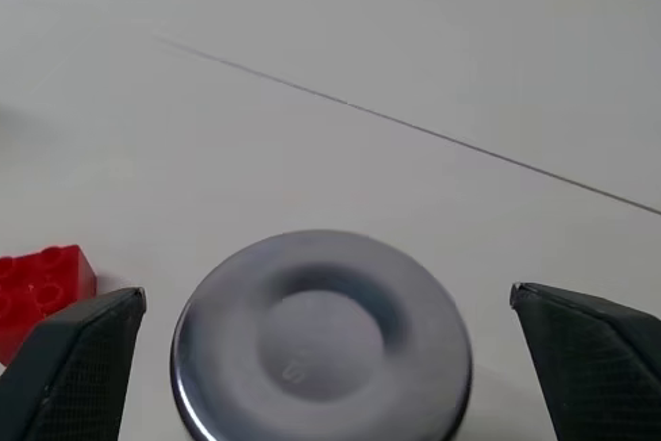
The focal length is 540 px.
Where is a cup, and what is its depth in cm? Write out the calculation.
Position in the image: (321, 397)
Edge pixels: (177, 405), (467, 405)
Size in the image = 467 - 177 = 290 px
Real size ≈ 4.7 cm
Depth = focal length × real size / size in the image = 540 × 4.7 / 290 = 8.8 cm
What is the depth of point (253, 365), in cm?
8.6
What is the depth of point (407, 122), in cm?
24.1
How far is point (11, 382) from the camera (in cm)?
6.6
